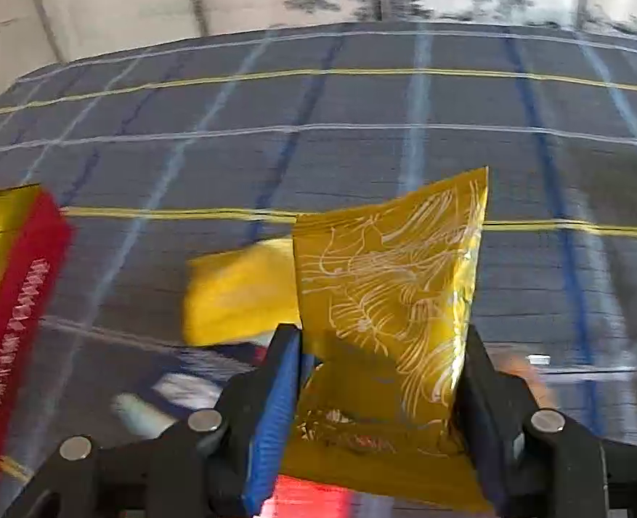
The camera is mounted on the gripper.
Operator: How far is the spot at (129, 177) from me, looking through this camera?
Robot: roughly 37.5 centimetres
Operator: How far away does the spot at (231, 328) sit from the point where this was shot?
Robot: roughly 20.9 centimetres
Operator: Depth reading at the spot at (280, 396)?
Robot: roughly 9.1 centimetres
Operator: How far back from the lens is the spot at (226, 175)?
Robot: roughly 35.0 centimetres
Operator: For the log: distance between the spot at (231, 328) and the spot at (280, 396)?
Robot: roughly 12.3 centimetres
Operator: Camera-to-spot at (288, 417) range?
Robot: roughly 9.7 centimetres
